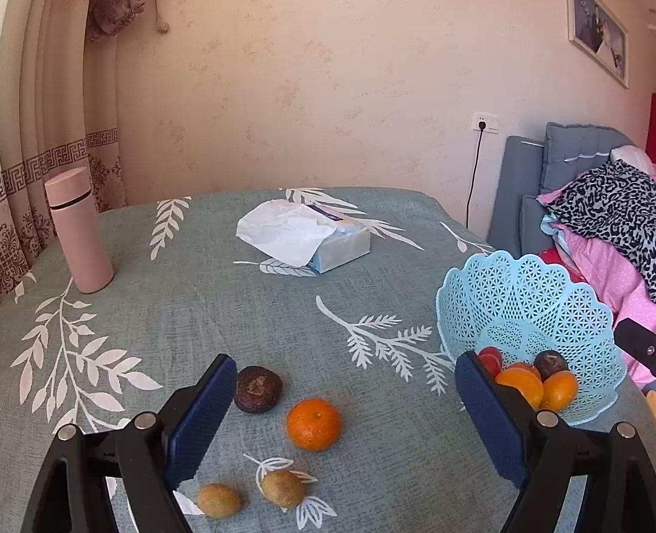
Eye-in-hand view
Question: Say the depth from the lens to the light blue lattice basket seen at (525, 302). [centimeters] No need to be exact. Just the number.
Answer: 31

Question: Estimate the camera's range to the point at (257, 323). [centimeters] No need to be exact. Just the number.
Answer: 31

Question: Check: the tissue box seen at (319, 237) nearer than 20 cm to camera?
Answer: no

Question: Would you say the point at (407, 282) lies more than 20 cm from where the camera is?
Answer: yes

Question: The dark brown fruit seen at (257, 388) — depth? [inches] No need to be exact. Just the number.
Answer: 9

